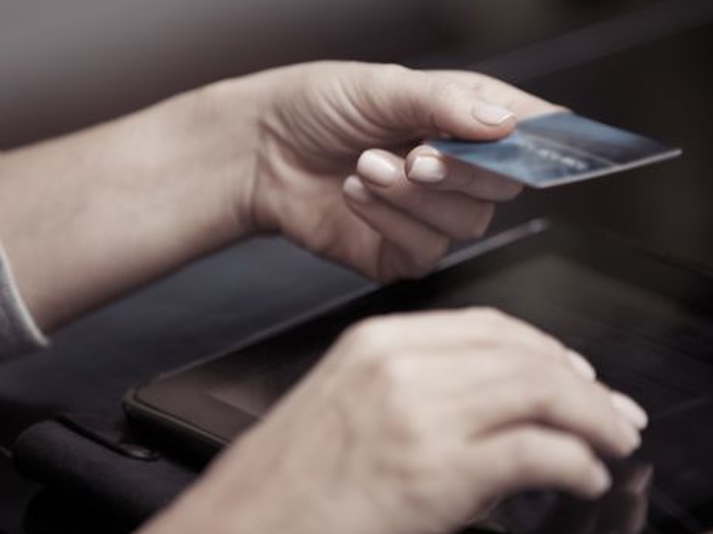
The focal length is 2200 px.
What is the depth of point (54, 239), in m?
0.95
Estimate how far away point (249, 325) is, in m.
0.93
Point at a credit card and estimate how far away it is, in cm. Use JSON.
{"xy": [559, 149], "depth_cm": 82.6}
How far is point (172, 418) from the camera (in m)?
0.80
